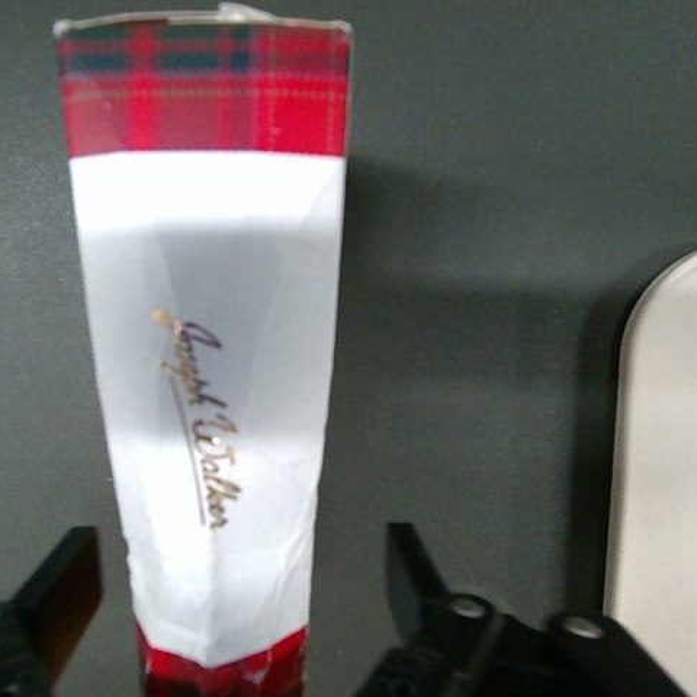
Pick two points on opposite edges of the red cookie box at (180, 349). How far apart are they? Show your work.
Real size: about 3.7 cm
Edges: (93, 349), (333, 349)
Size in pixels = 333 - 93 = 240 px
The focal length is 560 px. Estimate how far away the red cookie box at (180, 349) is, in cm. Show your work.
Distance from the camera = focal length * real size / size in pixels = 560 * 3.7 / 240 = 8.6 cm
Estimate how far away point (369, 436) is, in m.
0.190
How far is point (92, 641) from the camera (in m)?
0.206
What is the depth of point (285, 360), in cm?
8.6
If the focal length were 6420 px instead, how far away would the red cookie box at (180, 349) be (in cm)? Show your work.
Distance from the camera = focal length * real size / size in pixels = 6420 * 3.7 / 240 = 99.0 cm
